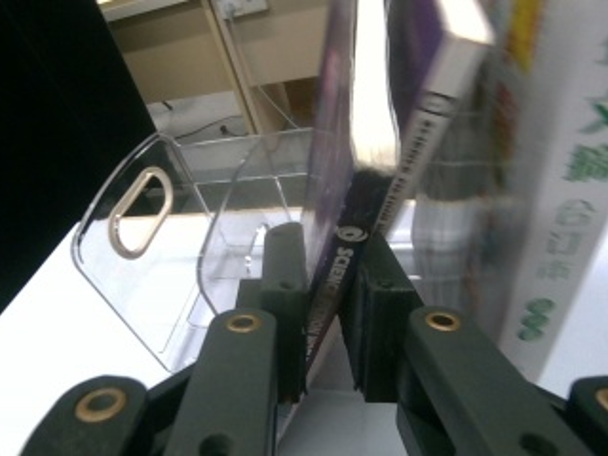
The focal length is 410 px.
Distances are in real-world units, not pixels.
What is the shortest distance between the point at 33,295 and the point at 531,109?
0.504m

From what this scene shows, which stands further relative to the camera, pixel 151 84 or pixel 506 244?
pixel 151 84

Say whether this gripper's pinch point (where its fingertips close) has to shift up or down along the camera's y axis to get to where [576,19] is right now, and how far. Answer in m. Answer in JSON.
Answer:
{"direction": "up", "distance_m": 0.043}

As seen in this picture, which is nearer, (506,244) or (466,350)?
(466,350)

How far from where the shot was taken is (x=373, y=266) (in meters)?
0.084

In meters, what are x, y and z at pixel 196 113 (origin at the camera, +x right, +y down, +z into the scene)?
(-0.624, -0.666, 2.363)

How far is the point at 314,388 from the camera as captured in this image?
0.950 feet

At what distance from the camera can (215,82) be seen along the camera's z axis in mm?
1632

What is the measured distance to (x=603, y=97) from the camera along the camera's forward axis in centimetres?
7.8

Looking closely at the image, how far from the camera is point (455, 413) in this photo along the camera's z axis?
2.19 inches

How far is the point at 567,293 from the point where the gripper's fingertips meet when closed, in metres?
0.069

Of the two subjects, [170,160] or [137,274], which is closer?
[137,274]

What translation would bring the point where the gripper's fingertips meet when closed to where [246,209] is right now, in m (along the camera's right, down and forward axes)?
(-0.045, -0.020, 0.183)

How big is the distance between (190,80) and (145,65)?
0.640 feet

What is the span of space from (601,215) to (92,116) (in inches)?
58.76

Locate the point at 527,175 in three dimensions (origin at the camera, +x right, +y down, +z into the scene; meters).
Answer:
(0.052, -0.012, 0.099)

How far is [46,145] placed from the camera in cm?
135.7

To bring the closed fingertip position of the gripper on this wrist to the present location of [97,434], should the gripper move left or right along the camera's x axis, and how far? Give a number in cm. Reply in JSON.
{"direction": "left", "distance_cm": 2.8}

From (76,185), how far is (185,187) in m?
1.369

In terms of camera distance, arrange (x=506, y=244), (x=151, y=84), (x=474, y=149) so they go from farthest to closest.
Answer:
(x=151, y=84) > (x=474, y=149) > (x=506, y=244)

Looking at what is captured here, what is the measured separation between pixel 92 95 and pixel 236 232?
1.256 meters

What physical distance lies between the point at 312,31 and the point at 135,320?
4.446ft

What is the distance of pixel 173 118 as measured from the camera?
93.95 inches

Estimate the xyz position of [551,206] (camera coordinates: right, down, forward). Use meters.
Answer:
(0.056, -0.005, 0.096)

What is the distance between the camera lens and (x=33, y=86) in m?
1.245

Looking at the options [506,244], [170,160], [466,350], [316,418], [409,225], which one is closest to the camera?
[466,350]

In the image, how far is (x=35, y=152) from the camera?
4.326 ft
